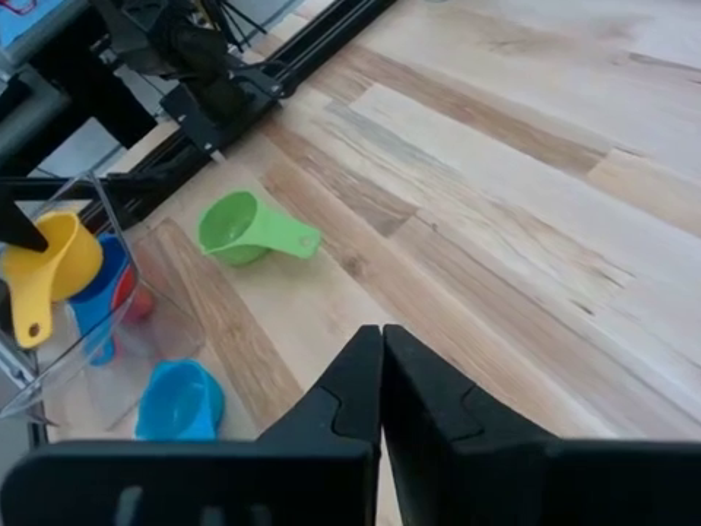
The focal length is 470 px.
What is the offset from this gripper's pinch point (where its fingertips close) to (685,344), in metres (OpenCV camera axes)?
(0.186, 0.028, 0.165)

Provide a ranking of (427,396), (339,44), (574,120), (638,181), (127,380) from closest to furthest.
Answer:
(427,396) < (638,181) < (574,120) < (127,380) < (339,44)

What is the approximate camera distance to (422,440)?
6.9 centimetres

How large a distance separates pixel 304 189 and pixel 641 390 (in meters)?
0.341

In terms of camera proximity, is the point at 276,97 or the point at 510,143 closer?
the point at 510,143

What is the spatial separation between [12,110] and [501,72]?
92.6cm

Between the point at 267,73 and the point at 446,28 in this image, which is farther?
the point at 267,73

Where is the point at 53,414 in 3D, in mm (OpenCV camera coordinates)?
(-300, 153, 461)

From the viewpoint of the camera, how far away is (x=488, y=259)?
1.173 feet

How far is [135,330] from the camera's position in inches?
18.86

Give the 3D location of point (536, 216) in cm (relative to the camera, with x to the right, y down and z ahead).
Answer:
(14.1, -3.5, 36.0)

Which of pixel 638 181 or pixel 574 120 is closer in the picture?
pixel 638 181

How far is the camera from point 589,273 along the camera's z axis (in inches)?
12.59

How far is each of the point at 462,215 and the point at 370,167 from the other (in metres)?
0.119

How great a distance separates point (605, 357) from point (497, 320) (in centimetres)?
6.9

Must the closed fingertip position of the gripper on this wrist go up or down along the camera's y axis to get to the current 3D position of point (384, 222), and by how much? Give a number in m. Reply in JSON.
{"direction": "up", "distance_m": 0.055}

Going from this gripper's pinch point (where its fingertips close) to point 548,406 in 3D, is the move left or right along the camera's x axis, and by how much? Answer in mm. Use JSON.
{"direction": "right", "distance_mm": 112}

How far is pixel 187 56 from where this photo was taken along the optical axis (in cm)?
50.6

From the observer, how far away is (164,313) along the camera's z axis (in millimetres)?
475

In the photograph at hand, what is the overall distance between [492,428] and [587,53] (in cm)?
46.8

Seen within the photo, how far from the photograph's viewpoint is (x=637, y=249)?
315 millimetres

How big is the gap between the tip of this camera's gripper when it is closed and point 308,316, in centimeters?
29.2

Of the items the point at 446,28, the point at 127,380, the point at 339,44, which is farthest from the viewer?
the point at 339,44

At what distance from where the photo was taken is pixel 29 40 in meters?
0.766

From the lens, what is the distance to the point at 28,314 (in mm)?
361

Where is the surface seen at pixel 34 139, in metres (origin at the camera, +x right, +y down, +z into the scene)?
(-0.579, -0.226, 0.836)

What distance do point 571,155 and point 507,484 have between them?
385 millimetres
